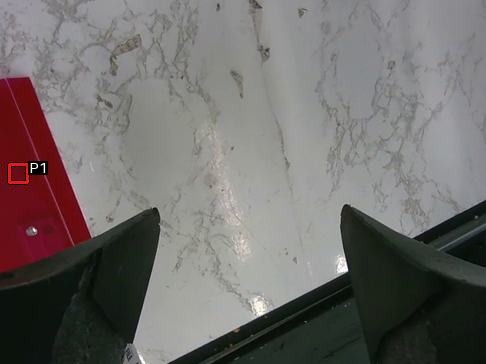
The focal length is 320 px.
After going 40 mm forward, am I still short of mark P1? Yes.
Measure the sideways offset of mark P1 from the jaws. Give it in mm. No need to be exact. Left 172 mm.
